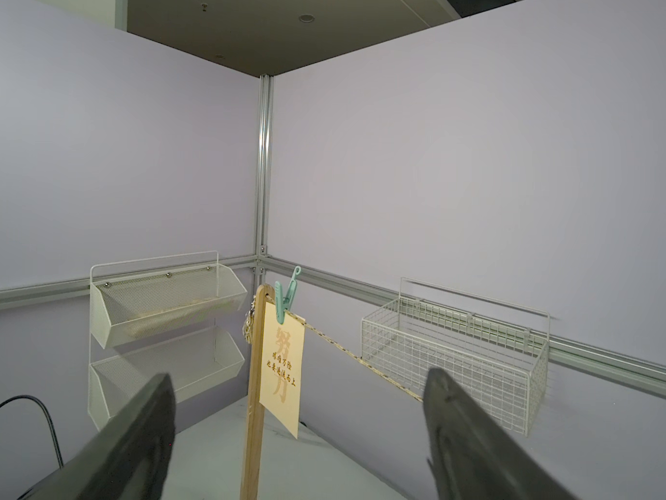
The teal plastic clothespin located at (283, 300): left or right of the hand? The teal plastic clothespin located at (283, 300) is positioned to the gripper's left.
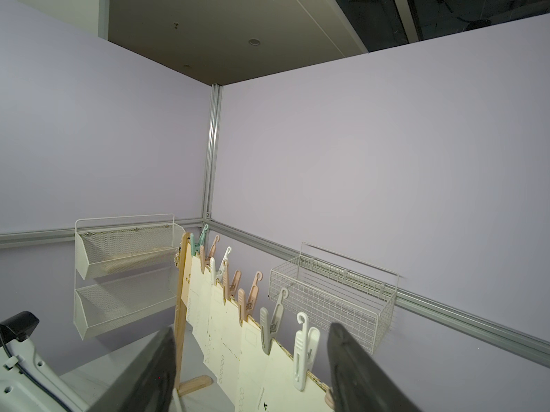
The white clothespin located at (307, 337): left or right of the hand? The white clothespin located at (307, 337) is positioned to the gripper's right.
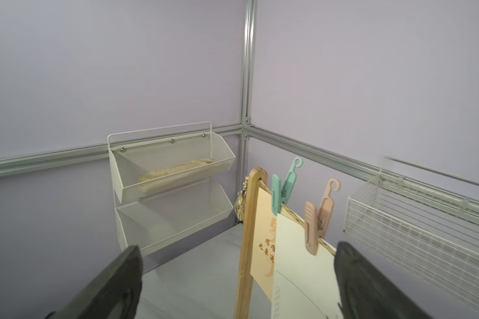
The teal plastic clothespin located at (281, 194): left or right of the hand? The teal plastic clothespin located at (281, 194) is positioned to the gripper's right.
